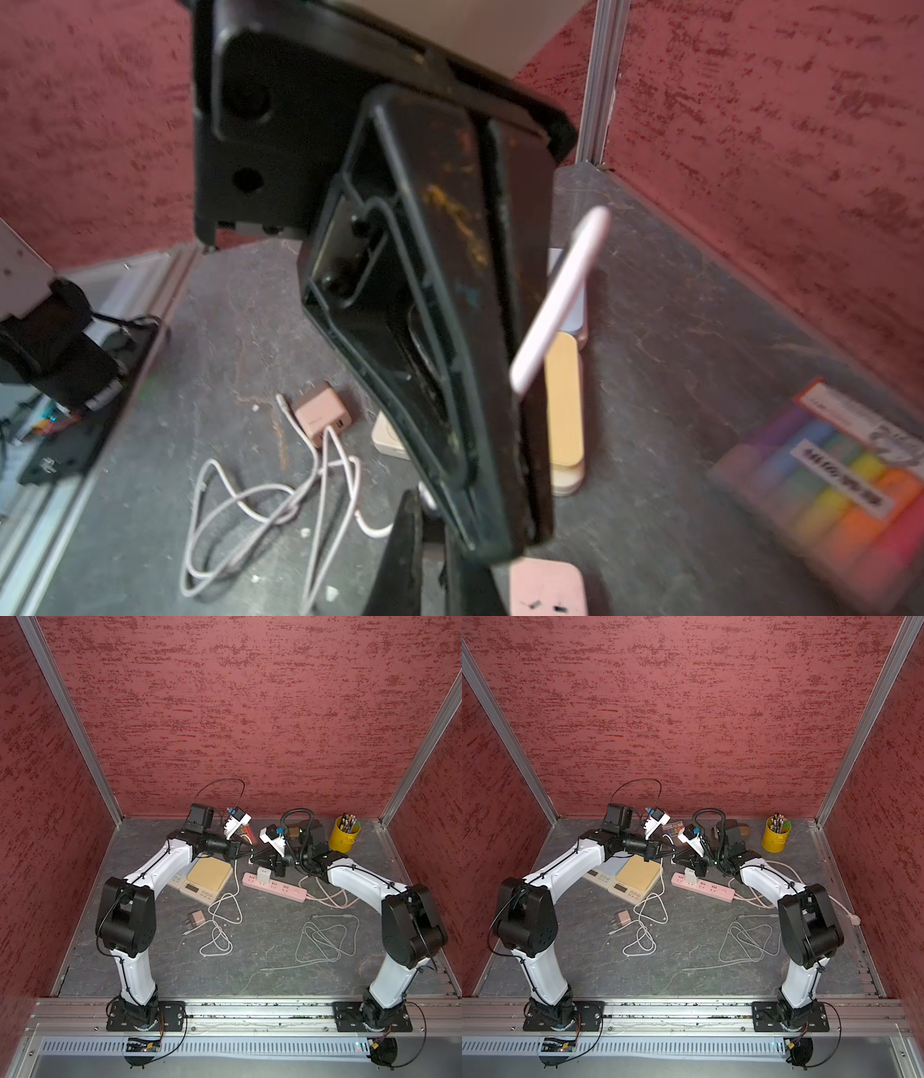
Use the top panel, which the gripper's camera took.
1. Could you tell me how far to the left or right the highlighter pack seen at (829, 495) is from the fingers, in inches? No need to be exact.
It comes to 11 inches right.
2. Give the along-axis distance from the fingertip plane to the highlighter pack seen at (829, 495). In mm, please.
The highlighter pack seen at (829, 495) is 105 millimeters ahead.
